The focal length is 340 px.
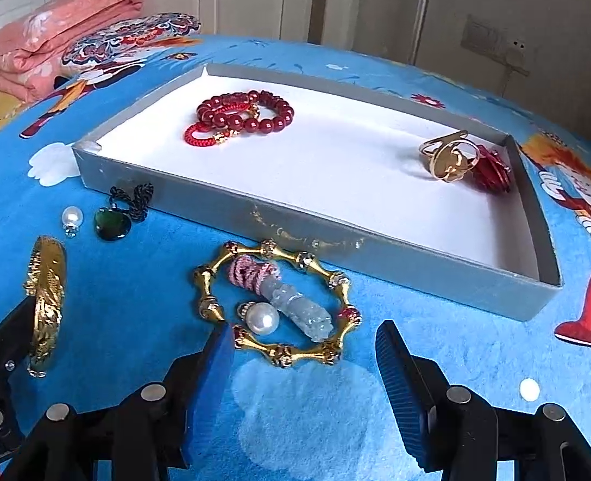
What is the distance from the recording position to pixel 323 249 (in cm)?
16.2

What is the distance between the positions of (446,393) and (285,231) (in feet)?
0.35

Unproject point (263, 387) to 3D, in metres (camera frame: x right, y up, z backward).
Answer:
(-0.013, -0.058, -0.125)

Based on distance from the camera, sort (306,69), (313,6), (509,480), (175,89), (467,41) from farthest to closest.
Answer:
(313,6) → (467,41) → (306,69) → (175,89) → (509,480)

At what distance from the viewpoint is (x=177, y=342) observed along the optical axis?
5.31 inches

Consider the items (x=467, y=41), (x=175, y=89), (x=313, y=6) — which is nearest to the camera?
(x=175, y=89)

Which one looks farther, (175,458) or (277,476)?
(277,476)

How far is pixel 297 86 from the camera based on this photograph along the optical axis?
0.28 metres

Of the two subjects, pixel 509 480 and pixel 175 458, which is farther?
pixel 509 480

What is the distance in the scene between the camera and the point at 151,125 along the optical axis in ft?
0.79

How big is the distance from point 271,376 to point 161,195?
0.11 metres

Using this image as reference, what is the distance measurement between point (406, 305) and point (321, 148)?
0.14m

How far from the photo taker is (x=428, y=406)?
2.78 inches

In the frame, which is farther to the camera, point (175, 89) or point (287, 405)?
point (175, 89)

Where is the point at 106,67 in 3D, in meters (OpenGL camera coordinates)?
(-0.268, 0.245, -0.374)

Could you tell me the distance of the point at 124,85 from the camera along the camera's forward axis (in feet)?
1.10

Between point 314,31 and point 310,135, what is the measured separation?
27.32 inches

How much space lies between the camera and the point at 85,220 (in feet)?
0.59

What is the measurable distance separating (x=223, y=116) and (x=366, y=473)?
23.8 cm

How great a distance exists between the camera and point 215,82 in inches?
11.42

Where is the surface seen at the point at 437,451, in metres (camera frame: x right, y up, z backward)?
(0.033, -0.049, -0.061)

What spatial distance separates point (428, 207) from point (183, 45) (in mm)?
436

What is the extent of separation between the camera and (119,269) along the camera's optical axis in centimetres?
15.9
